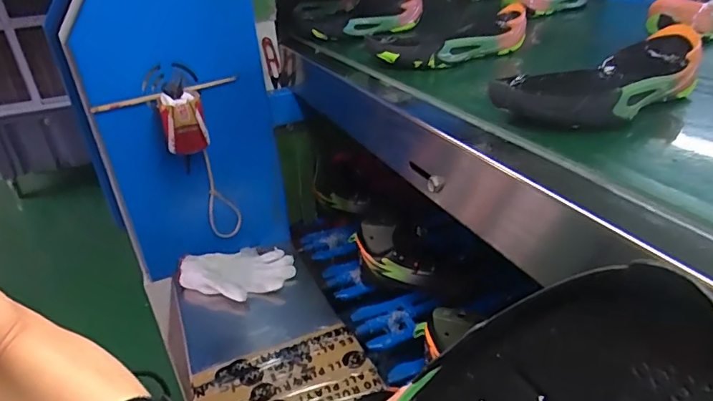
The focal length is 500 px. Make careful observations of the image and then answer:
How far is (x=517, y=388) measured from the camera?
191 mm

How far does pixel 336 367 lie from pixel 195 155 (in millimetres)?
423

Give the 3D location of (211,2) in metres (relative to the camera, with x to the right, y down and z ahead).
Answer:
(-0.239, -0.326, 0.818)

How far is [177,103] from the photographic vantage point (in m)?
0.760

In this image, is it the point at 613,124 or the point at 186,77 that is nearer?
the point at 613,124

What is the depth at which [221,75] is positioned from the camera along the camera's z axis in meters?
0.853

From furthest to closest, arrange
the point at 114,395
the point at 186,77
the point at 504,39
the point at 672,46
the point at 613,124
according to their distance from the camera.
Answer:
the point at 186,77, the point at 504,39, the point at 672,46, the point at 613,124, the point at 114,395

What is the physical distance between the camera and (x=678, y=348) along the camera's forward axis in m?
0.152

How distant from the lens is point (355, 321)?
0.830 meters

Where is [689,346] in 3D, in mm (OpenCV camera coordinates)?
(100, 44, 149)

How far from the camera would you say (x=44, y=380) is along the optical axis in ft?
0.950

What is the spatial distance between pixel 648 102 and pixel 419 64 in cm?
27.4

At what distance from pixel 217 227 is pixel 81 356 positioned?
2.126 feet

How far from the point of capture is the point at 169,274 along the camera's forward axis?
0.936 metres

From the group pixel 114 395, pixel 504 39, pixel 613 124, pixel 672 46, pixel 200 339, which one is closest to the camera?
pixel 114 395

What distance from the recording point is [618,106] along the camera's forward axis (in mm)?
429

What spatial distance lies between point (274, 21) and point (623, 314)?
808mm

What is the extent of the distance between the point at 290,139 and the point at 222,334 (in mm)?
377

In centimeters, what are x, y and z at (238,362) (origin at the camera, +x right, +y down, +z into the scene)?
(-17.2, 23.6, 72.4)

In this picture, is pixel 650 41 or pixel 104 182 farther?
pixel 104 182

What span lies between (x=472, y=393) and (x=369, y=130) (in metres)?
0.436

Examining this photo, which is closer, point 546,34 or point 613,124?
point 613,124

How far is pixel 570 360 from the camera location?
0.594ft
